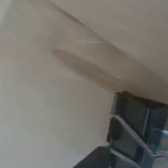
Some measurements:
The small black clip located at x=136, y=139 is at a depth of 4.1in.
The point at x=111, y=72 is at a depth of 4.6in.
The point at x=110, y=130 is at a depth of 4.6in.
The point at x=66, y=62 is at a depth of 4.8in.
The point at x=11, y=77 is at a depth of 5.2in.
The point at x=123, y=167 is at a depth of 4.3in.
